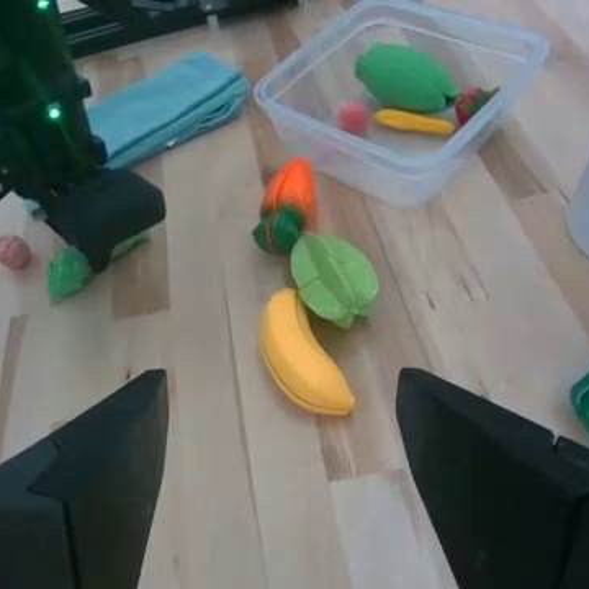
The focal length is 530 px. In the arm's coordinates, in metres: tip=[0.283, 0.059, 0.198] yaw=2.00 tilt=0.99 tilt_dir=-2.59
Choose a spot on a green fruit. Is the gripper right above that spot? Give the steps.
Green fruit: at (408, 80)
Spot straight below the gripper: (330, 566)
Error right in the image ≈ 0.100 m
Error up in the image ≈ 0.352 m
Image right, in the arm's axes = (cos(yaw), sin(yaw)) = (cos(2.00), sin(2.00)) = (-0.416, 0.909)
Image up, in the arm's axes = (-sin(yaw), cos(yaw)) = (-0.909, -0.416)
Move = error right · image right + error up · image up = 0.100 · (-0.416, 0.909) + 0.352 · (-0.909, -0.416) = (-0.362, -0.056) m
Target = tip + move = (0.283, 0.059) + (-0.362, -0.056) = (-0.079, 0.003) m
Distance to move = √((-0.362)² + (-0.056)²) = 0.366 m
Lined up (within 0.02 m)? 0.366 ≥ 0.02, so no
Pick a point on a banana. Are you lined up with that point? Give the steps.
Banana: at (306, 375)
Spot straight below the gripper: (330, 566)
Error right in the image ≈ -0.003 m
Error up in the image ≈ 0.099 m
Image right, in the arm's axes = (cos(yaw), sin(yaw)) = (cos(2.00), sin(2.00)) = (-0.416, 0.909)
Image up, in the arm's axes = (-sin(yaw), cos(yaw)) = (-0.909, -0.416)
Move = error right · image right + error up · image up = -0.003 · (-0.416, 0.909) + 0.099 · (-0.909, -0.416) = (-0.089, -0.044) m
Target = tip + move = (0.283, 0.059) + (-0.089, -0.044) = (0.194, 0.015) m
Distance to move = √((-0.089)² + (-0.044)²) = 0.099 m
Lined up (within 0.02 m)? 0.099 ≥ 0.02, so no
